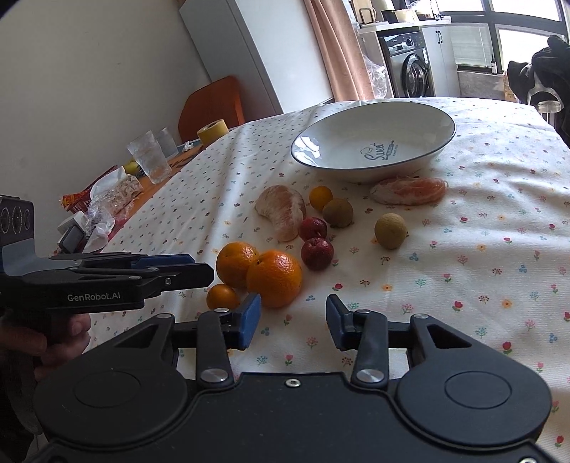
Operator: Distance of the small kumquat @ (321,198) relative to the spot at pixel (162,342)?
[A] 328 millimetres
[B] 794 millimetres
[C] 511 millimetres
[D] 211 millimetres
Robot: D
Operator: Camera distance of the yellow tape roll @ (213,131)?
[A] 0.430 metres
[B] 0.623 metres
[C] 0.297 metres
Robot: B
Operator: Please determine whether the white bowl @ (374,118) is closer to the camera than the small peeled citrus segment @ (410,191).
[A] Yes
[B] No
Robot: B
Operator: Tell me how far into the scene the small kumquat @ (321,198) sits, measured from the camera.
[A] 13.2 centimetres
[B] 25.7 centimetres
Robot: B
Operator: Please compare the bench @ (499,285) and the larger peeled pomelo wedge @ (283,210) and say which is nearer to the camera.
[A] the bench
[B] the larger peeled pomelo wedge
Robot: A
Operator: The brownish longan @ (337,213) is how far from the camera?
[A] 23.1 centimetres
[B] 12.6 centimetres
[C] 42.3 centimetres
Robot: A
